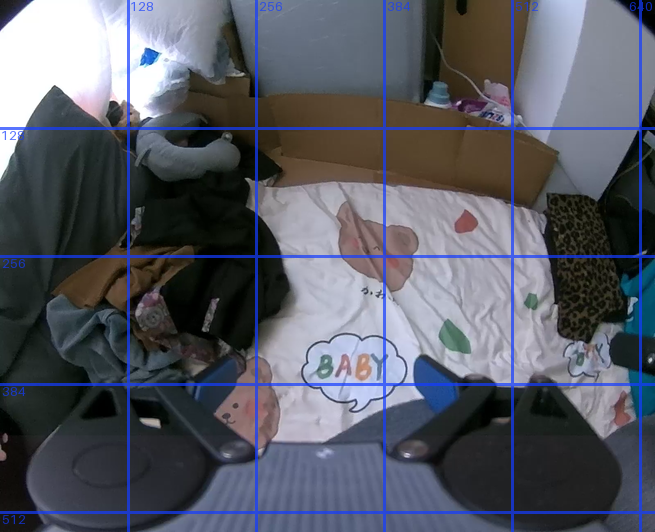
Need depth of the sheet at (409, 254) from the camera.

The sheet at (409, 254) sits about 0.67 m away.

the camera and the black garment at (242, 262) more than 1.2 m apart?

No.

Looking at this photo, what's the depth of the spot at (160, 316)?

Maybe 0.46 m.

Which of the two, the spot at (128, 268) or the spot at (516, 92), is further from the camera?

The spot at (516, 92) is deeper.

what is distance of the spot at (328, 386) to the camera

Around 0.54 m.

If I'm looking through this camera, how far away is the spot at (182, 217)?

0.60 m from the camera.

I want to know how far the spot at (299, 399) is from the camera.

About 0.53 m from the camera.

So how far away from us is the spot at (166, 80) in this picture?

Maybe 0.63 m.

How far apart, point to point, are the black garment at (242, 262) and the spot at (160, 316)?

It comes to 0.21 m.

